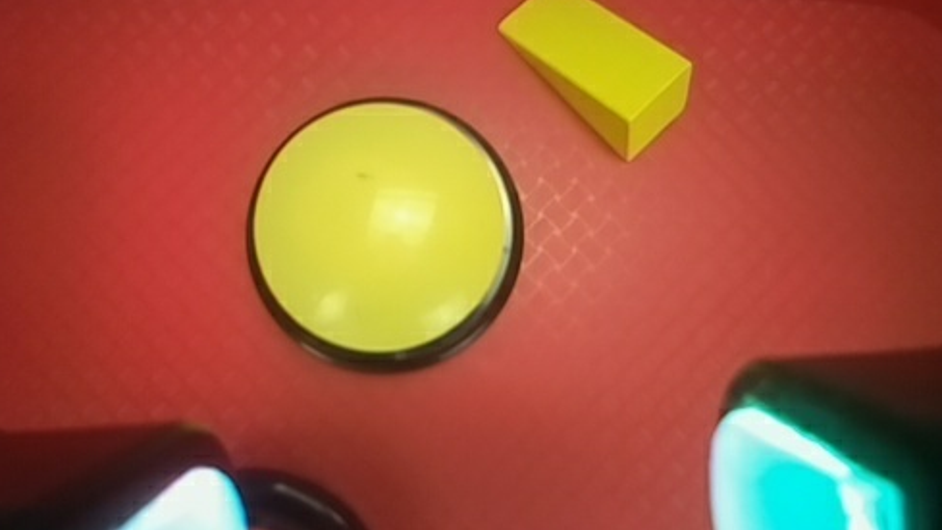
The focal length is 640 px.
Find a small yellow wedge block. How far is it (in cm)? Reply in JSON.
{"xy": [619, 78], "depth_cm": 20.2}
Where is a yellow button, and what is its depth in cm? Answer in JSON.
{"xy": [388, 218], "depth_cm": 17.6}
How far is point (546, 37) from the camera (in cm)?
21.4
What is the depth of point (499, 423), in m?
0.210
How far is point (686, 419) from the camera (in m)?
0.215
